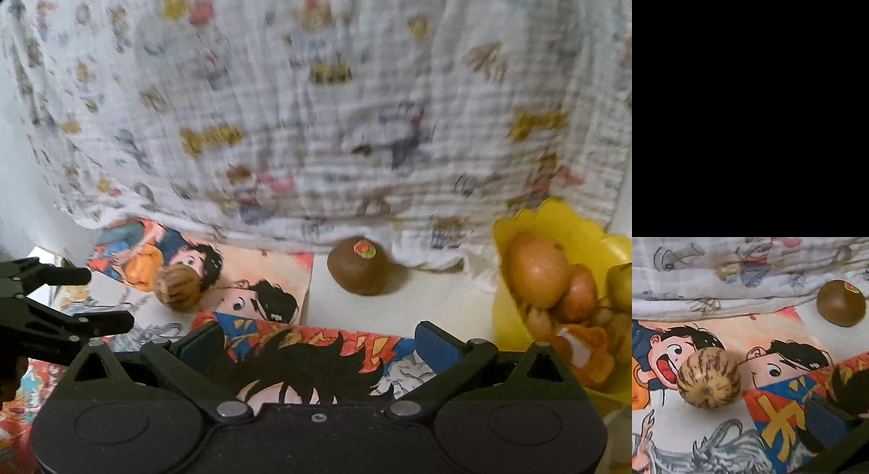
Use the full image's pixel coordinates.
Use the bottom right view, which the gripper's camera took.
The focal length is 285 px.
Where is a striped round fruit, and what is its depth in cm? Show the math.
Pixel: (709, 379)
Edge pixels: (677, 377), (740, 377)
Apparent size = 740 - 677 = 63 px
True size: about 5.0 cm
Distance from the camera = focal length * true size / apparent size = 285 * 5.0 / 63 = 22.6 cm
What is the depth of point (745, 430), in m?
0.232
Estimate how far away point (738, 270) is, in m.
0.283
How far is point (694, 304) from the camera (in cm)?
29.2
